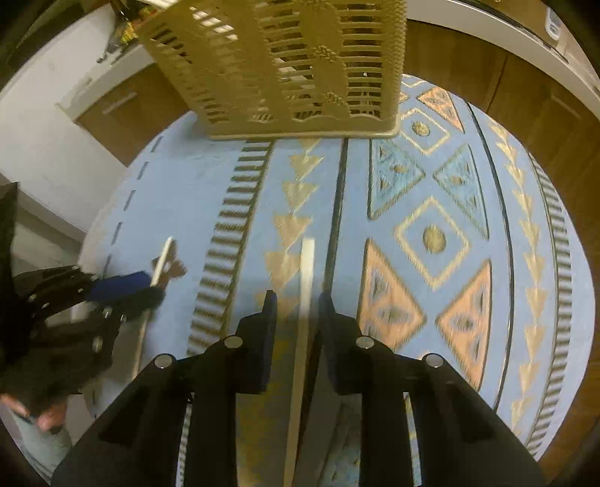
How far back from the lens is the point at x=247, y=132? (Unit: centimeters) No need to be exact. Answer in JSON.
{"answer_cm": 19}

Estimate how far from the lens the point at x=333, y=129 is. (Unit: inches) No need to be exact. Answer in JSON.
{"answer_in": 7}

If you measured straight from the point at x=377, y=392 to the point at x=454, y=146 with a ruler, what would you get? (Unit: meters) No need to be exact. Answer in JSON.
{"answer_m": 0.19}

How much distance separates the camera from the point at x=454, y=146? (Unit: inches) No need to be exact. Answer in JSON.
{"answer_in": 6}

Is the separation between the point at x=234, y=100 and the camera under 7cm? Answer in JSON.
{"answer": false}

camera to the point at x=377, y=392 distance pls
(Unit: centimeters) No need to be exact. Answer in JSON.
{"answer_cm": 5}

